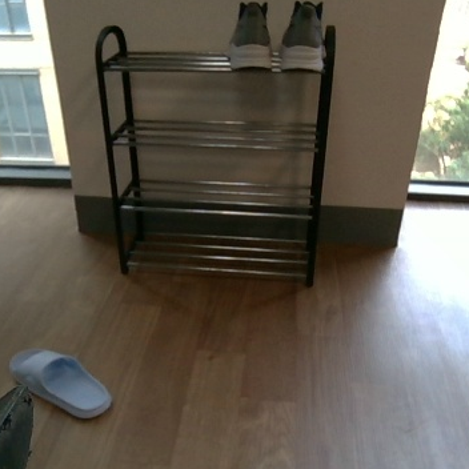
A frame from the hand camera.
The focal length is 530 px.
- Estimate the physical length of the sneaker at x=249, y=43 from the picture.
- 0.14 metres
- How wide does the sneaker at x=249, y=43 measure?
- 0.07 metres
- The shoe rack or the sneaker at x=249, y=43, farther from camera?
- the shoe rack
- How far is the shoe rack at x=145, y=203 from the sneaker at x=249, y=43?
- 0.51 metres
